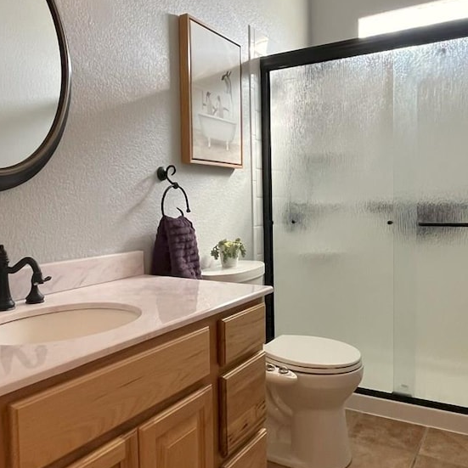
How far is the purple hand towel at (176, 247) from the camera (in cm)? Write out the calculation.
Edge pixels: (182, 215), (182, 278)
Actual size ≈ 23.9 cm
Size in the image = 278 - 215 = 63 px
Focal length ≈ 480 px
Depth = focal length · actual size / size in the image = 480 · 23.9 / 63 = 182.1 cm
